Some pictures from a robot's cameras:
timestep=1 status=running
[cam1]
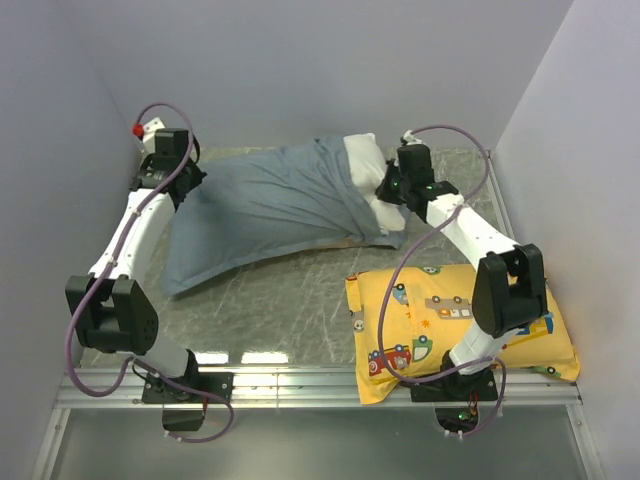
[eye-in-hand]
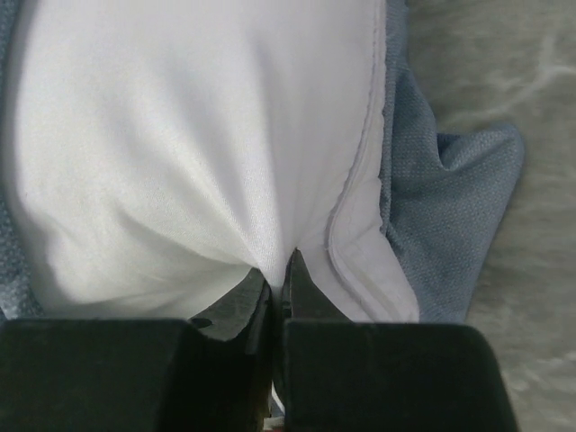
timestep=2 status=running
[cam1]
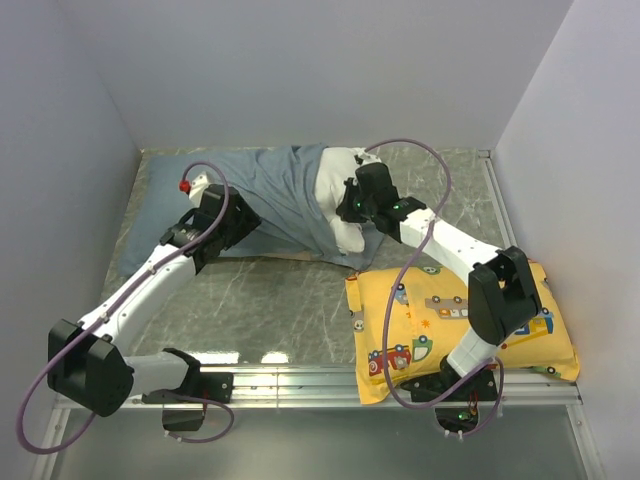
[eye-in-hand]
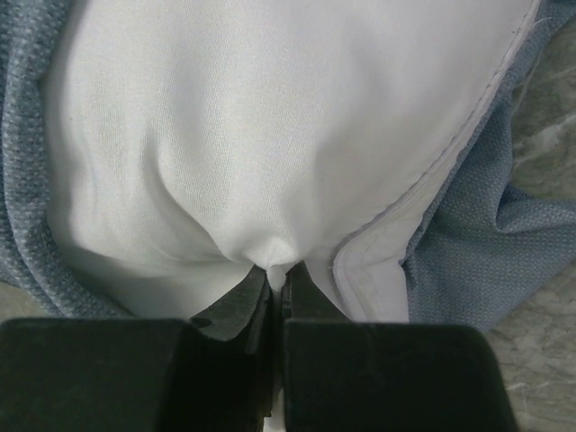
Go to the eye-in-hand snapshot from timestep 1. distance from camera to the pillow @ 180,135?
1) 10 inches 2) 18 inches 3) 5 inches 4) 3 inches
3)
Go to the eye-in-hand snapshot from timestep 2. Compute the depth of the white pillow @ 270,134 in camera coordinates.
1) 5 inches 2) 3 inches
1)
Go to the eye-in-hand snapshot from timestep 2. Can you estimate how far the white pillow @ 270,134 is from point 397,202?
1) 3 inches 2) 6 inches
1)
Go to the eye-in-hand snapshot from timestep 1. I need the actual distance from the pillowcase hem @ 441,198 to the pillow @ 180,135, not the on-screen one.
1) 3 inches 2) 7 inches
2)
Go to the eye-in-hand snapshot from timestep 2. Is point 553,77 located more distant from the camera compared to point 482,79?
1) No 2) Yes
2)
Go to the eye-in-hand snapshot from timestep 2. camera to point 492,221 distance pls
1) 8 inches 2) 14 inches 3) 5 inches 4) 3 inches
1)
